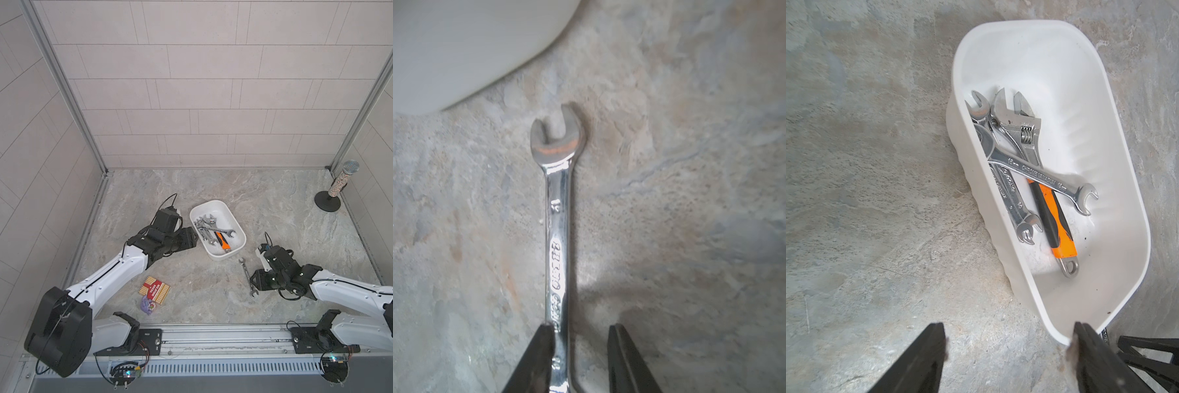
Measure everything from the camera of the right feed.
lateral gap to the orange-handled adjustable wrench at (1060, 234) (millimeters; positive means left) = -52
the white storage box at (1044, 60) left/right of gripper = right
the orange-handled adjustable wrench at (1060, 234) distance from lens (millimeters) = 234
